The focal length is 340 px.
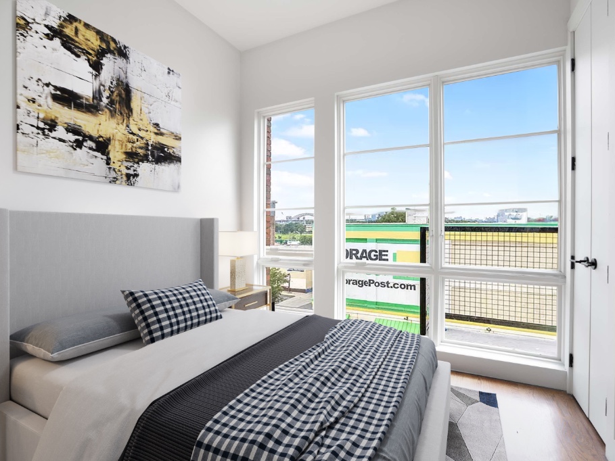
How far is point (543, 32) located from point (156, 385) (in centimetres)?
338

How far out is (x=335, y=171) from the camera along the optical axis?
3280 mm

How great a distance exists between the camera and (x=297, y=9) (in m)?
3.07

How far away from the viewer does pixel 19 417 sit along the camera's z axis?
1.49m

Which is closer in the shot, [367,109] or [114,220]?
[114,220]

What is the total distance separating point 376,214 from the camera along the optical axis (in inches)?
127

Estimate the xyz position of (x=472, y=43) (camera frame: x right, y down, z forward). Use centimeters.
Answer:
(134, -152, 276)

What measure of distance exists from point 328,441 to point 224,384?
20.1 inches

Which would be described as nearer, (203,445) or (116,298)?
(203,445)

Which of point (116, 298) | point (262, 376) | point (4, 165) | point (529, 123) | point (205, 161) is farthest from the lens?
point (205, 161)

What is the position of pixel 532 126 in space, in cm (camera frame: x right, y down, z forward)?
(178, -82, 269)

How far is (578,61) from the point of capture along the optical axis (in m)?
2.32

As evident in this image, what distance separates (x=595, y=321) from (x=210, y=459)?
2.23 m

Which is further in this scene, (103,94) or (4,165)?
(103,94)

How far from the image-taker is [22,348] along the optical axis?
1672 millimetres

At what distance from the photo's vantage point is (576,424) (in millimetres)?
2071

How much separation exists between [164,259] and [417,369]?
197 centimetres

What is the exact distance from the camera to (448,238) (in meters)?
2.95

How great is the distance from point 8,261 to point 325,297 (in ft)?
7.99

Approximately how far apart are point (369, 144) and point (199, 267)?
197 centimetres

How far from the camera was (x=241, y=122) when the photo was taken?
148 inches

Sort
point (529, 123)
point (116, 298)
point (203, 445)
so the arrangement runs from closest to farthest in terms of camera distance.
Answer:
point (203, 445), point (116, 298), point (529, 123)

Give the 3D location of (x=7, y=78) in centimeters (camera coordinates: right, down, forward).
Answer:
(-164, -83, 181)
